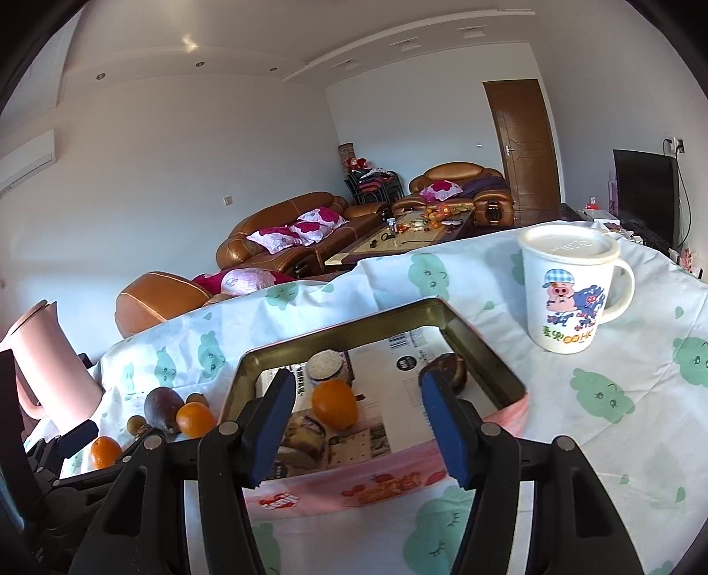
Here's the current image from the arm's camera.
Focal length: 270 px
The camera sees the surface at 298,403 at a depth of 23.3 centimeters.
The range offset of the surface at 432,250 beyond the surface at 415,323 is 4.5 centimeters.
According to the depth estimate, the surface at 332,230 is 285.0 centimeters from the camera.
